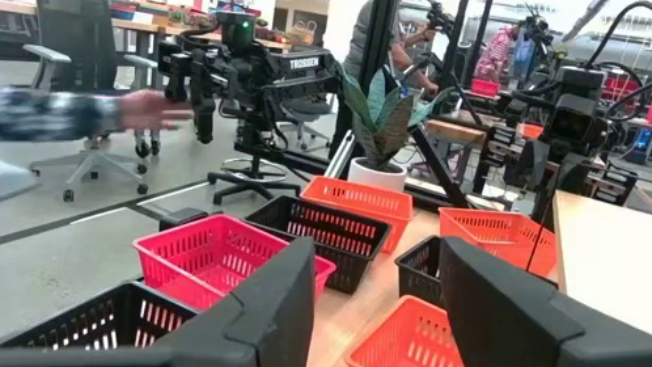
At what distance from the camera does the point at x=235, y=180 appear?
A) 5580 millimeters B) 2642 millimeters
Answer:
B
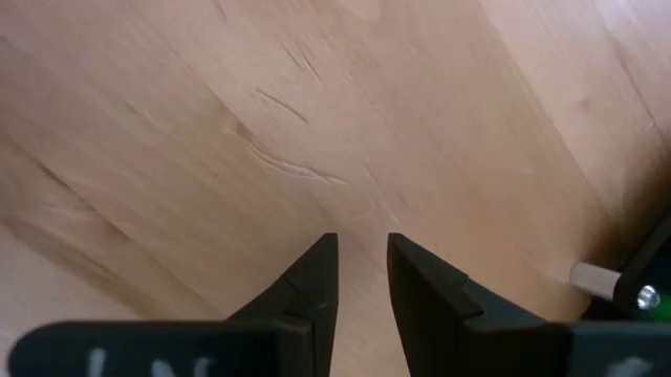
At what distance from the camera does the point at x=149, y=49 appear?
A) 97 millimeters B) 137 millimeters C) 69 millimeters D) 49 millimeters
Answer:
A
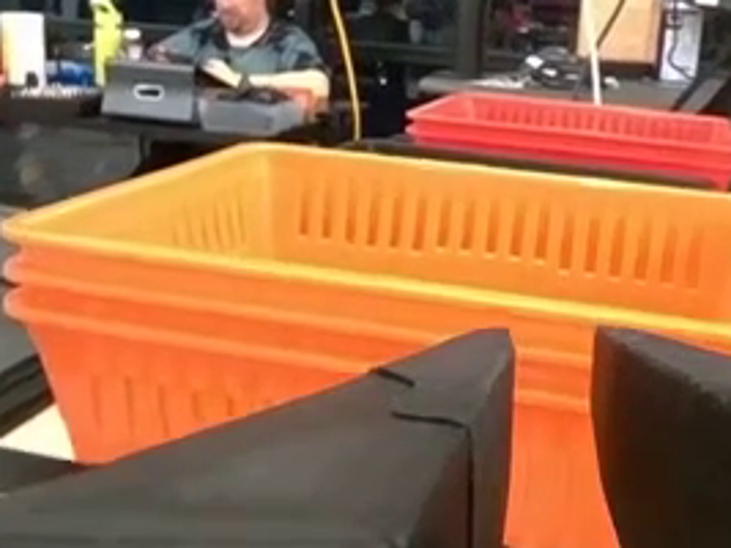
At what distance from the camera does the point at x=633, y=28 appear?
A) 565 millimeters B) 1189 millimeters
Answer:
B
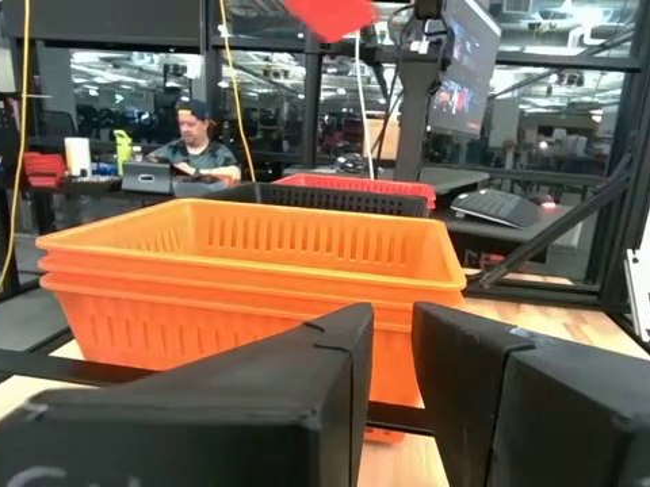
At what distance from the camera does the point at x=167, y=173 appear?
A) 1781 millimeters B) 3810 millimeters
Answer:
A
